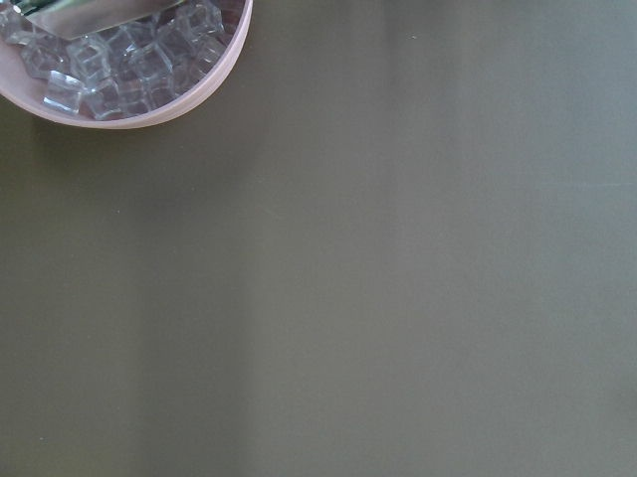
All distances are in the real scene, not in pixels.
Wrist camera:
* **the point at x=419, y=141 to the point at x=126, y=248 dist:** 10 inches
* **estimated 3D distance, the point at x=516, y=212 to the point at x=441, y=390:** 6 inches
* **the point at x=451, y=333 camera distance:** 15 inches
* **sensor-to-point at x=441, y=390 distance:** 15 inches
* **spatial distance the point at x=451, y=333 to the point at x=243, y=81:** 11 inches
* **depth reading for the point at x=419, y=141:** 15 inches
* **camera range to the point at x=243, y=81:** 15 inches
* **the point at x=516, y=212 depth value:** 15 inches
